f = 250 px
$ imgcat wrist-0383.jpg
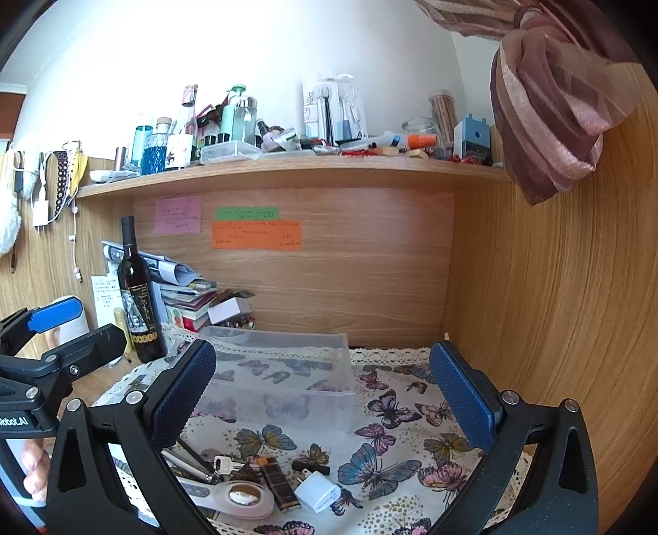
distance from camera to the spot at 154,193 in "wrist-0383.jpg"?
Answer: 43 cm
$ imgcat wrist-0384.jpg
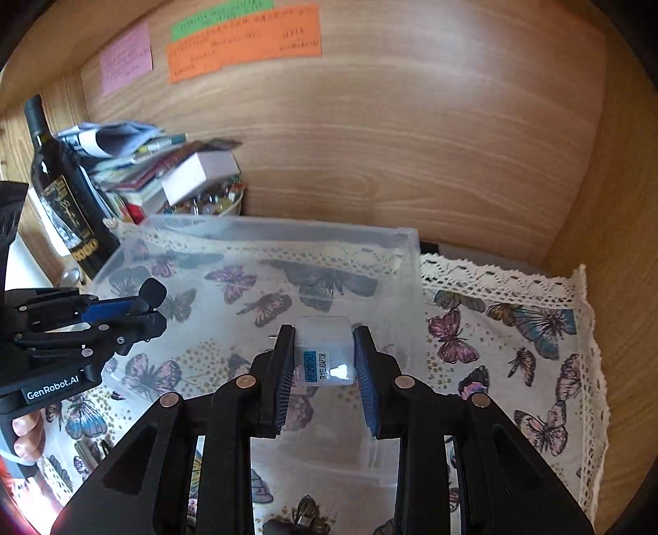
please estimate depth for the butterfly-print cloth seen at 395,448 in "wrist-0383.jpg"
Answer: 26 cm
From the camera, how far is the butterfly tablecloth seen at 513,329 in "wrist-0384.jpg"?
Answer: 19 cm
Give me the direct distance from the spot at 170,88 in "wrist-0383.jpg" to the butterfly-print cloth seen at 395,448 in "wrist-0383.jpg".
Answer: 92 cm
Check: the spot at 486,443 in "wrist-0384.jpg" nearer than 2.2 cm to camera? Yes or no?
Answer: no
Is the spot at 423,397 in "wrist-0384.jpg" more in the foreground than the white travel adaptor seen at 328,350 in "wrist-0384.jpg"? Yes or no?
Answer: yes
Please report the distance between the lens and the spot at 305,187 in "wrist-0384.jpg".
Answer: 30 cm
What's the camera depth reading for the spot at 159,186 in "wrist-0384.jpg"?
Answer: 26 cm
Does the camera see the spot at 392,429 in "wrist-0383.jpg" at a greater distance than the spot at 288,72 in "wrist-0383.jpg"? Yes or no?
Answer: no
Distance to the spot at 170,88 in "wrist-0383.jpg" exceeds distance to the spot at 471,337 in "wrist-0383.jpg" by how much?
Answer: 10 cm
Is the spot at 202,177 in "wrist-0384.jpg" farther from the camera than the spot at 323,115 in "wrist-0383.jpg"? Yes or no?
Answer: no
